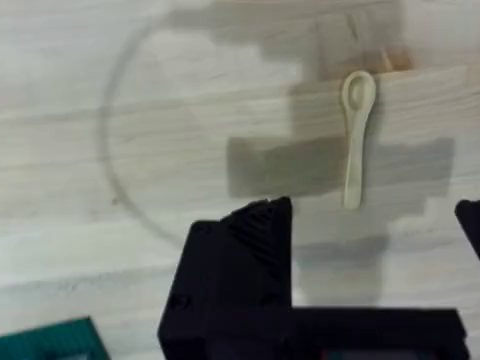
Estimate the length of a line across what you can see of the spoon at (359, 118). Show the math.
Physical size ≈ 11.2 cm
Endpoints: (359, 70), (359, 207)
Size in pixels = 207 - 70 = 137 px
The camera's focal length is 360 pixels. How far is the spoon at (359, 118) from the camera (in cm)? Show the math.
Distance from the camera = focal length × physical size / size in pixels = 360 × 11.2 / 137 = 29.4 cm
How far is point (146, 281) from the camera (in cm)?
32.7
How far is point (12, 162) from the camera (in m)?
0.288
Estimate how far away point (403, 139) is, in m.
0.298
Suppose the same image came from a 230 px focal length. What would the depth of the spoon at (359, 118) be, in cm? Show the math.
Distance from the camera = focal length × physical size / size in pixels = 230 × 11.2 / 137 = 18.8 cm
